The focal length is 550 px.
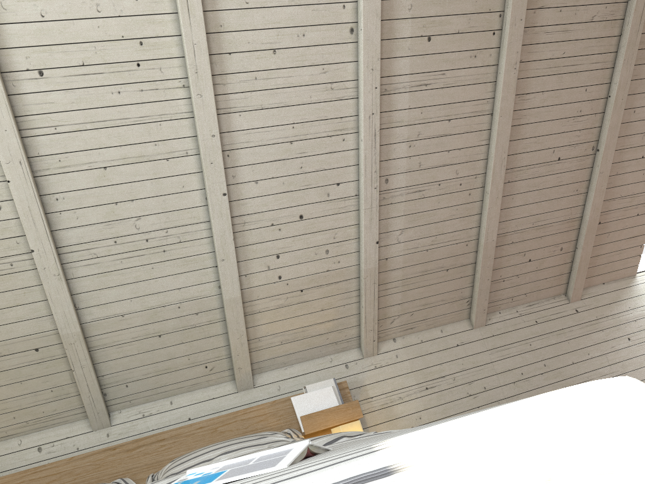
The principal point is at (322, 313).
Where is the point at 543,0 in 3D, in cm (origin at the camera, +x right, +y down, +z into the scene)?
(84, -119, 211)

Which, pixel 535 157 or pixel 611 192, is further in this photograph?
pixel 611 192

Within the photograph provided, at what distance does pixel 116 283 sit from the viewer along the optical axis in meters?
2.02

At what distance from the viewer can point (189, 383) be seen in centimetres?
235

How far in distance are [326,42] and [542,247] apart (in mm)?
1483

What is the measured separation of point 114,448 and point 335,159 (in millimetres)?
1397

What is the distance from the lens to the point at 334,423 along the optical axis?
7.47 ft

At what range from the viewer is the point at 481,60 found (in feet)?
7.00

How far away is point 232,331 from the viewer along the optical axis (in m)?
2.25

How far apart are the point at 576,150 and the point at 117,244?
2.02 metres

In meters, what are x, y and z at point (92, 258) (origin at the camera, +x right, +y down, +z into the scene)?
(-0.81, -0.20, 1.95)

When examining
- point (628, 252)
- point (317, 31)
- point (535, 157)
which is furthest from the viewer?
point (628, 252)

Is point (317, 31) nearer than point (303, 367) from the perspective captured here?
Yes

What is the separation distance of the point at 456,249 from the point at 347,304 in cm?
57

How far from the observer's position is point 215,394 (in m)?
2.39

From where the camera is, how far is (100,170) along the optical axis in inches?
71.8

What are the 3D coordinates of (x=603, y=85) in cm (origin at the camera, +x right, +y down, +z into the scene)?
(122, -99, 240)

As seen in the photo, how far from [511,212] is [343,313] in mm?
906

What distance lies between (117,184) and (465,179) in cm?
140

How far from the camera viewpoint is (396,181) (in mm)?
2249

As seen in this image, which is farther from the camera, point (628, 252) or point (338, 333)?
point (628, 252)

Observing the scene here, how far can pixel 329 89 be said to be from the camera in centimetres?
197

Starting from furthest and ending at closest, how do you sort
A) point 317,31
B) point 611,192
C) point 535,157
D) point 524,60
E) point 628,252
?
point 628,252 → point 611,192 → point 535,157 → point 524,60 → point 317,31
